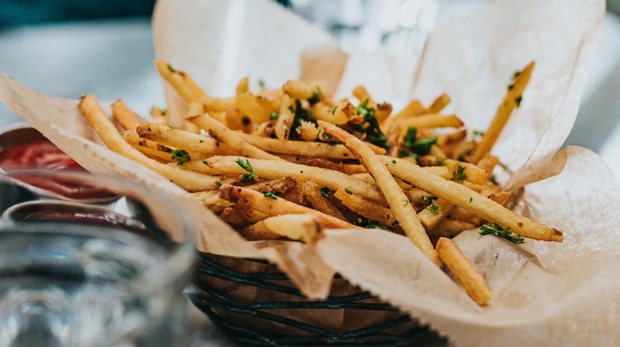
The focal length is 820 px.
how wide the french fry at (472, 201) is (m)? 0.007 m
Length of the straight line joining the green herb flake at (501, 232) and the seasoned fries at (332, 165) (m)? 0.074 m
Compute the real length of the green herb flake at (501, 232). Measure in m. 0.018 m
